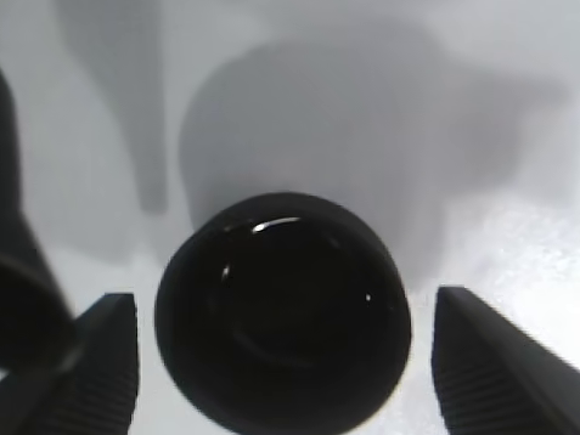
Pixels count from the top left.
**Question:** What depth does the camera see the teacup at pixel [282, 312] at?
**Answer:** 139 millimeters, roughly.

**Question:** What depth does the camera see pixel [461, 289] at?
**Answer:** 117 millimeters, roughly.

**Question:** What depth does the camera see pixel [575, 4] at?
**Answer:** 120 millimeters, roughly.

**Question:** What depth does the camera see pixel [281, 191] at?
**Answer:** 138 millimeters, roughly.

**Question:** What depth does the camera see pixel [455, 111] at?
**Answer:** 129 millimeters, roughly.

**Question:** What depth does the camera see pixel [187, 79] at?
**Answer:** 131 millimeters, roughly.

